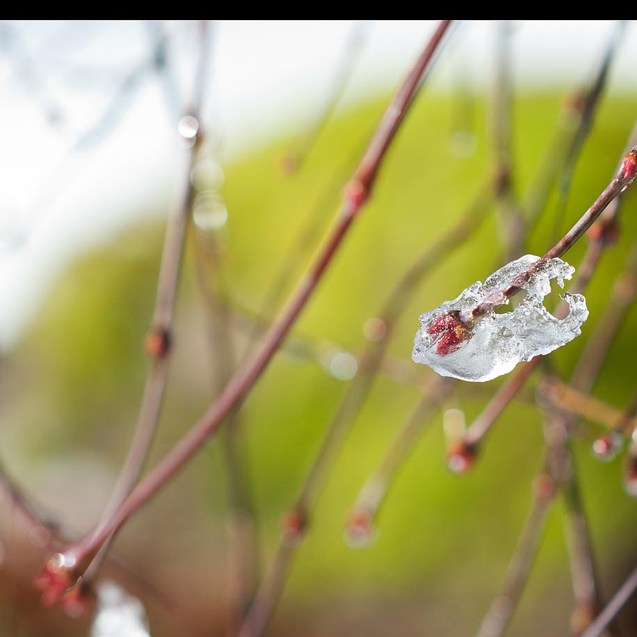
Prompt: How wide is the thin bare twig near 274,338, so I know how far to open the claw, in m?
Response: 0.002 m

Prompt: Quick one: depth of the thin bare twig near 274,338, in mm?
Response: 149 mm

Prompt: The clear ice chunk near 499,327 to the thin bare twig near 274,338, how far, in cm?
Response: 3.4 cm

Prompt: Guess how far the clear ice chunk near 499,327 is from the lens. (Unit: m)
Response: 0.133 m

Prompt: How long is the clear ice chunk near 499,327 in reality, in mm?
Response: 23 mm

